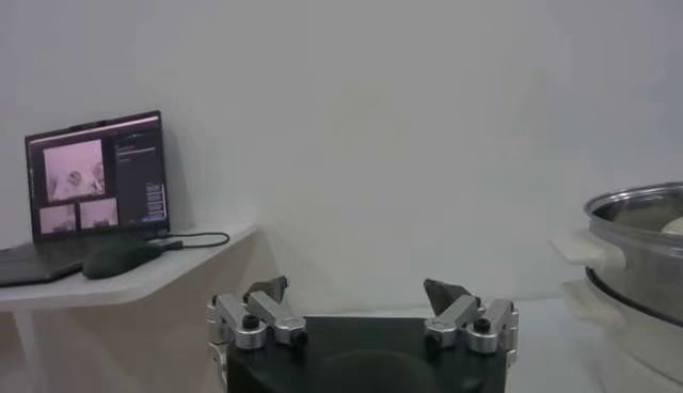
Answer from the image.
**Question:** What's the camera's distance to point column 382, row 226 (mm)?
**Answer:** 684 millimeters.

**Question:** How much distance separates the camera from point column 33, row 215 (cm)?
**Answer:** 75.2 centimeters.

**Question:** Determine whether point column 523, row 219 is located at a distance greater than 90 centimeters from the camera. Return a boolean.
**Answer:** False

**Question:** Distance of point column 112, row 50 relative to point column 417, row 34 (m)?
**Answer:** 0.628 meters.

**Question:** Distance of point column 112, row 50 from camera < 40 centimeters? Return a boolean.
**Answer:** False

